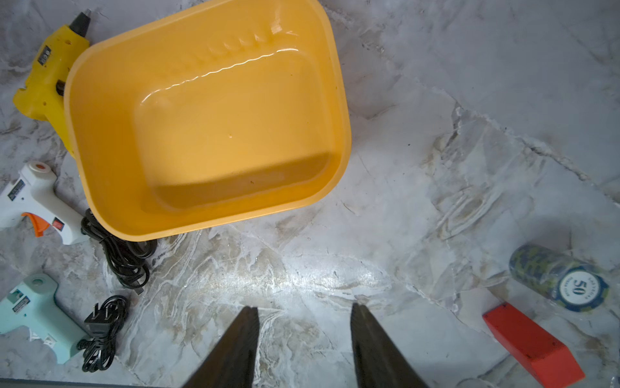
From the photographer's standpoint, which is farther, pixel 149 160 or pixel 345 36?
pixel 149 160

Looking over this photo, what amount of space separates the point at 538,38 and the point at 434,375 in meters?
0.329

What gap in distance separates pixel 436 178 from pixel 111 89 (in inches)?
13.21

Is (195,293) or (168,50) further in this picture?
(195,293)

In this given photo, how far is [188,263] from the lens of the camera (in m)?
0.264

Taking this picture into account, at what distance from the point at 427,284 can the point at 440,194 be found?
0.090 meters

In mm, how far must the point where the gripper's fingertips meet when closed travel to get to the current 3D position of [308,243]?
148

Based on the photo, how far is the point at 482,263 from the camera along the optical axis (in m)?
0.222

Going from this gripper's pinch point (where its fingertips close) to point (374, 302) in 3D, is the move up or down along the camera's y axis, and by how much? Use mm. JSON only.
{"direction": "down", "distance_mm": 61}

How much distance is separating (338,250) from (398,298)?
0.080m

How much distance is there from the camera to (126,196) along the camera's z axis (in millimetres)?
227

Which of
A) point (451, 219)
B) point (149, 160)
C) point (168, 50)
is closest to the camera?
point (168, 50)

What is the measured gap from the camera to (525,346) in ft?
0.594

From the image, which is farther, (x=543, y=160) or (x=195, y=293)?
(x=195, y=293)

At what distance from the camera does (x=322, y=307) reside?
24.7 cm

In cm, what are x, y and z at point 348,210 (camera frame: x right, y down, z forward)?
(4.6, 1.8, 23.4)

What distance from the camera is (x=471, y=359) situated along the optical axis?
0.231m

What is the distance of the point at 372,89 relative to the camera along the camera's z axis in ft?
0.726

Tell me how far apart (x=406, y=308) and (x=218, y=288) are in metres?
0.216

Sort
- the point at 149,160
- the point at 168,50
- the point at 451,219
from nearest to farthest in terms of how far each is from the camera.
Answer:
the point at 168,50 → the point at 451,219 → the point at 149,160

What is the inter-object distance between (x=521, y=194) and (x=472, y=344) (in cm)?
15.3

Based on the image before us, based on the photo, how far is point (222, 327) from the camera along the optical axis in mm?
265

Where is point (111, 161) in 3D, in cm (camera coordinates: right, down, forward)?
(-19.7, -3.0, 22.0)

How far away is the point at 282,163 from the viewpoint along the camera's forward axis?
0.236m

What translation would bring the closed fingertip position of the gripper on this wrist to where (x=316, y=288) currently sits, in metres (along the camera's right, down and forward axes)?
(0.011, 0.050, 0.151)

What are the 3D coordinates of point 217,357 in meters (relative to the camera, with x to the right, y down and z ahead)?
(-0.026, 0.046, 0.065)

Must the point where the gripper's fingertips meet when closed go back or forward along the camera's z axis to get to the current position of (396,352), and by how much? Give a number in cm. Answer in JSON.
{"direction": "back", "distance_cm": 2.9}
